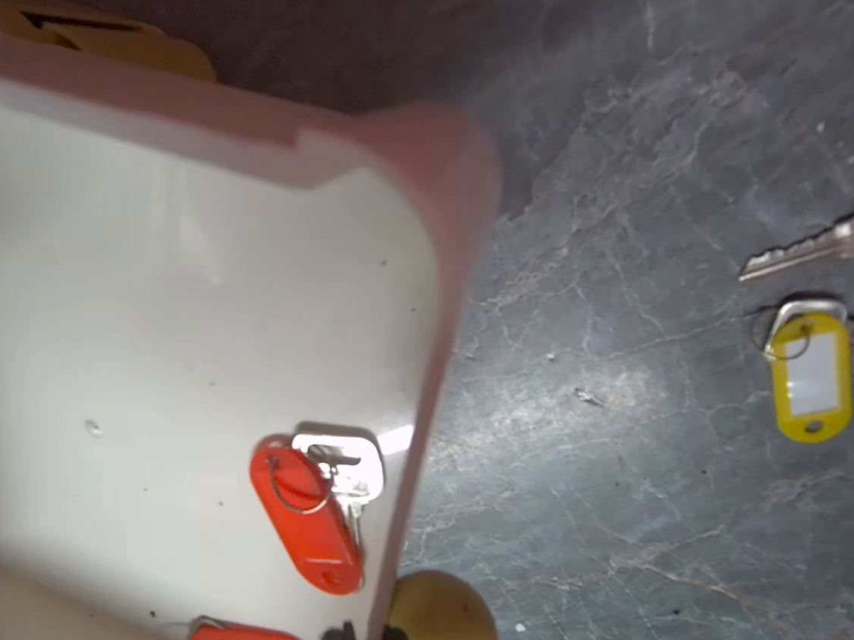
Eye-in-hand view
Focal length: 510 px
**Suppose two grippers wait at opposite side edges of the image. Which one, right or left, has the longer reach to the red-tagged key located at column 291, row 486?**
Right.

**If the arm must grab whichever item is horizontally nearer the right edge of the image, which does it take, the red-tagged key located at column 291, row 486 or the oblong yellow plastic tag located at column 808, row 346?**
The oblong yellow plastic tag.

